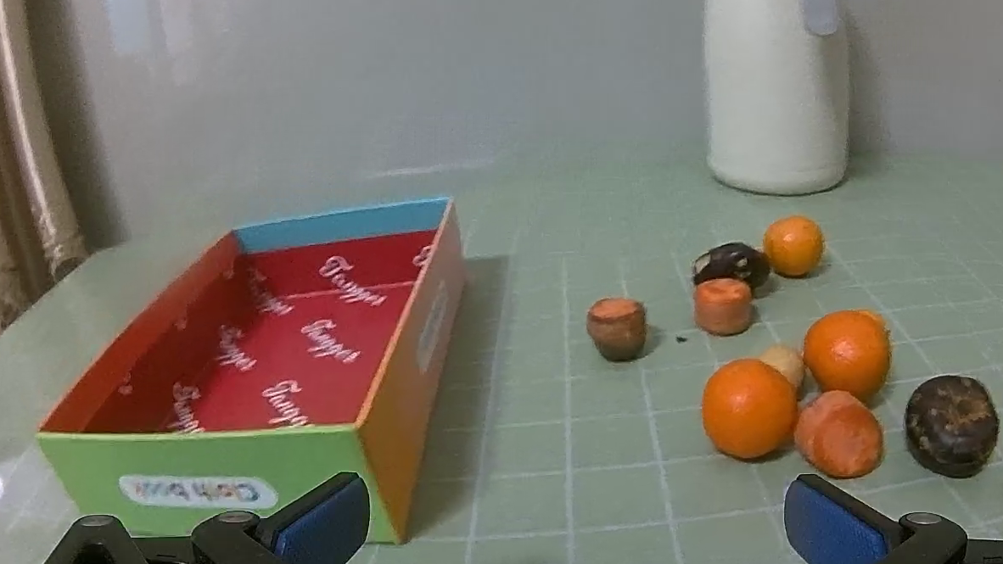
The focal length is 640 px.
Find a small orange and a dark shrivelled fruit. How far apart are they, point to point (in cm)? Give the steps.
Small orange: at (747, 397), depth ≈ 23.3 cm
Dark shrivelled fruit: at (949, 412), depth ≈ 21.7 cm
Gap across the image ≈ 8.3 cm
Depth gap = 23.3 − 21.7 = 1.6 cm
Straight-line distance = √(gap across the image² + depth gap²) = √(8.3² + 1.6²) = 8.5 cm
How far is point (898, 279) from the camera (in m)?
0.379
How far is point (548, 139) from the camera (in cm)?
60.9
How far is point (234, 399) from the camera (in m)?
0.299
